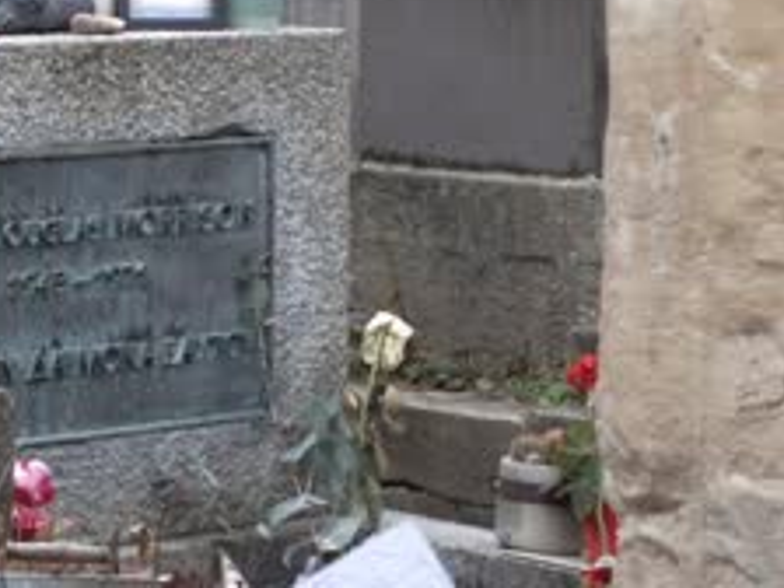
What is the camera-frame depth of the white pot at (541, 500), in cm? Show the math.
Edge pixels: (538, 462), (538, 553)
Actual size across the view ≈ 18.4 cm
Size in the image = 553 - 462 = 91 px
Focal length ≈ 2900 px
Distance from the camera = focal length × actual size / size in the image = 2900 × 18.4 / 91 = 586.4 cm
